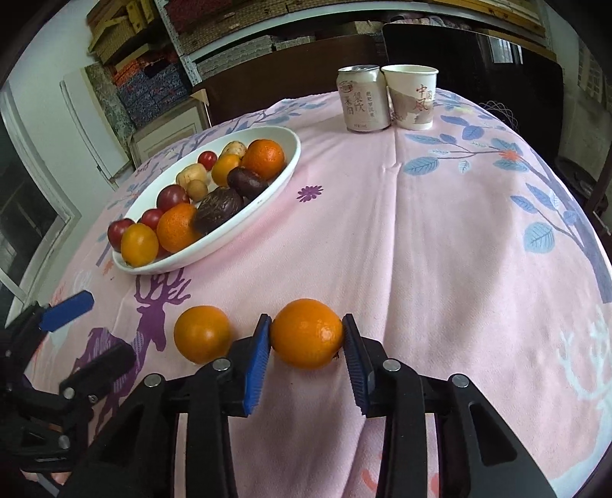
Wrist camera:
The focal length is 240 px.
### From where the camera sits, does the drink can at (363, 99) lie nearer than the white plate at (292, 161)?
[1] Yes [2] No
2

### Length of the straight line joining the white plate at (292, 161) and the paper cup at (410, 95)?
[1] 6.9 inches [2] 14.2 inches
1

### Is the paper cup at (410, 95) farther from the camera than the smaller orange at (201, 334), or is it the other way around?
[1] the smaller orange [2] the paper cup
2

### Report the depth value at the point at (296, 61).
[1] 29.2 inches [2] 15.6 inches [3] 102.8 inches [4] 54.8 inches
1

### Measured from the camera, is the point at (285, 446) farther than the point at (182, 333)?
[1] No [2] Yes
1

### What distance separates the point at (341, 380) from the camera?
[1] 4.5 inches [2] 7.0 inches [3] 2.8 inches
1

